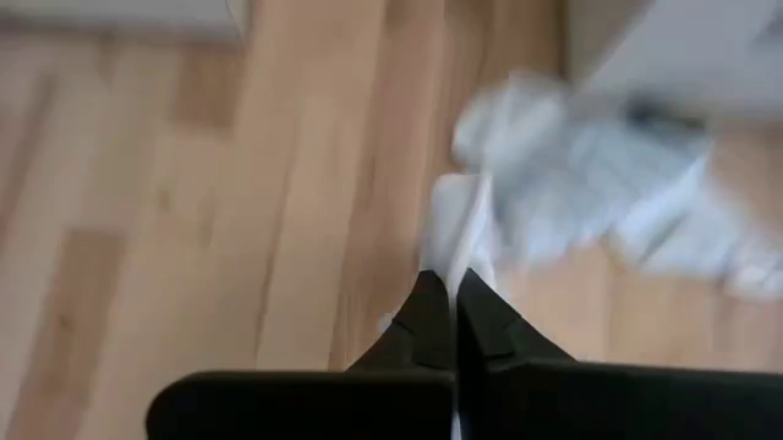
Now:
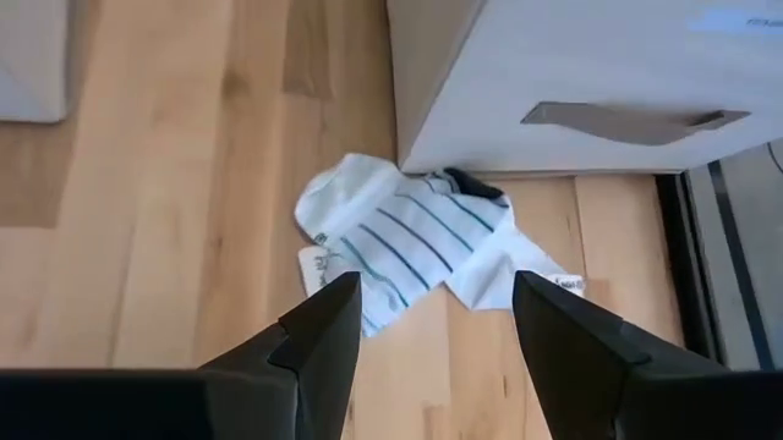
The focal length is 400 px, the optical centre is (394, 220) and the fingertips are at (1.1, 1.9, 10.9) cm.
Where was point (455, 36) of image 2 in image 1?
out of view
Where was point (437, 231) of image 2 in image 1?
[607, 174]
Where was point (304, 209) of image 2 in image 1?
[464, 130]
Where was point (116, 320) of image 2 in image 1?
[275, 242]
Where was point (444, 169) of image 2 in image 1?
[630, 98]
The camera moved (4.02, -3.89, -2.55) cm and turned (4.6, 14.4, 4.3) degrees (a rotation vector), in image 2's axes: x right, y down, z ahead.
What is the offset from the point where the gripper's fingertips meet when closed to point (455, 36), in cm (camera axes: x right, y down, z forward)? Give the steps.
Same point in image 1: out of view, so can't triangulate
Estimated depth ~ 17.3 cm
Right of the camera ~ 2.7 cm
Down from the camera ~ -8.1 cm
From the fingertips = (right, down, depth) - fingertips = (2.7, -8.1, 17.3) - (1.1, 1.9, 10.9) = (1.6, -10.0, 6.4) cm
If I closed now, would that point be between the fingertips? no
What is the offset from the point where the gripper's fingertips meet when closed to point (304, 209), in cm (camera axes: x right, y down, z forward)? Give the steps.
Same point in image 1: (464, 130)
Lens distortion: small
With the camera's turn undone = (464, 130) rotated by (-4.6, -14.4, -4.3) degrees = (357, 163)
Shift in x = 357 - 304 = 53 px
Pixels from centre = 357 - 394 = -37 px
Depth = (focal length * move right - pixels from centre * move ahead) / shift = (400 * 4.02 - (-37) * (-2.55)) / 53 = (1608 - 94.35) / 53 = 1513.65 / 53 = 28.6 cm
Right of the camera = (x - centre x) * depth / focal length = (304 - 394) * 28.6 / 400 = -6.4 cm
Down from the camera = (y - centre y) * depth / focal length = (209 - 220) * 28.6 / 400 = -0.8 cm
From the fingertips = (right, down, depth) - fingertips = (-6.4, -0.8, 28.6) - (1.1, 1.9, 10.9) = (-7.5, -2.7, 17.7) cm
If I closed now, would that point be between the fingertips? no
